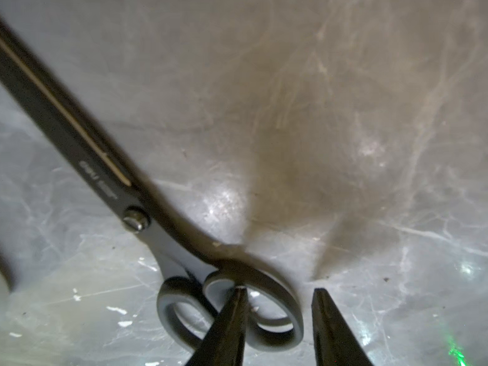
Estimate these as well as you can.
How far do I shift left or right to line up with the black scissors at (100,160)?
left: 2.4 in
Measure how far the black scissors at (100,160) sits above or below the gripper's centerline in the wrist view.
up: 2.4 in
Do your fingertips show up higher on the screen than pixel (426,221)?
no
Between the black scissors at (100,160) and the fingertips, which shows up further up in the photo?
the black scissors at (100,160)
